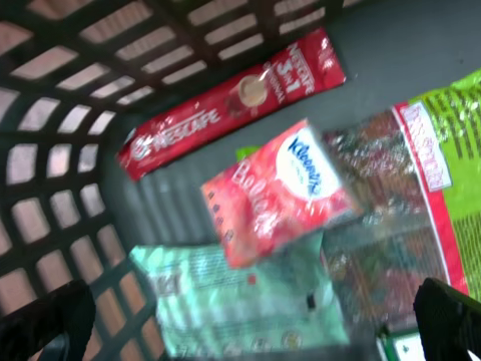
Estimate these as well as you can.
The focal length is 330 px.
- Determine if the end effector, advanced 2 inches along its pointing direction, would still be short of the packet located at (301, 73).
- yes
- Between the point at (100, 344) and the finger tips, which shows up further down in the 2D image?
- In the 2D image, the point at (100, 344) appears further down.
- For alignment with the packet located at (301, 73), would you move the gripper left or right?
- It's right for the packet located at (301, 73).
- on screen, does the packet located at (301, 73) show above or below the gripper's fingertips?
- In the shot, the packet located at (301, 73) is above the gripper's fingertips.
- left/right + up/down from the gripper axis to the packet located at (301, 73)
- Shift 1.1 inches to the right and 1.7 inches up.
